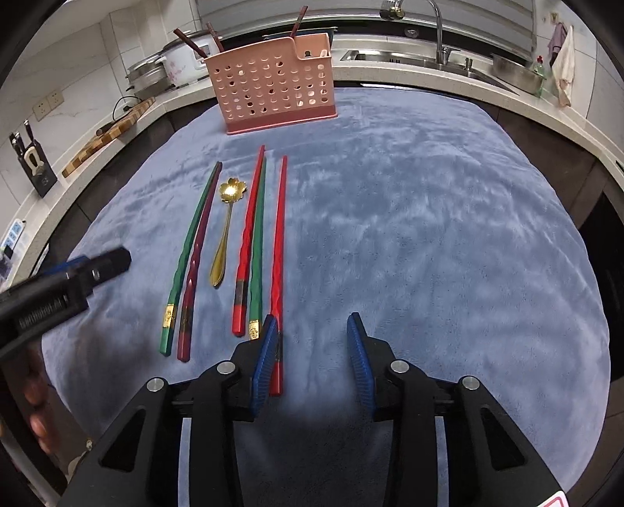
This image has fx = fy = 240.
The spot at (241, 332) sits 14.6 centimeters from the camera.
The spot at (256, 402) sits 6.8 centimeters from the camera.
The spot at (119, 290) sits 18.2 centimeters from the camera.
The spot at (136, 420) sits 4.7 centimeters from the camera.
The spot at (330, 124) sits 31.3 centimeters from the camera.
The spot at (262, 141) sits 30.3 centimeters from the camera.
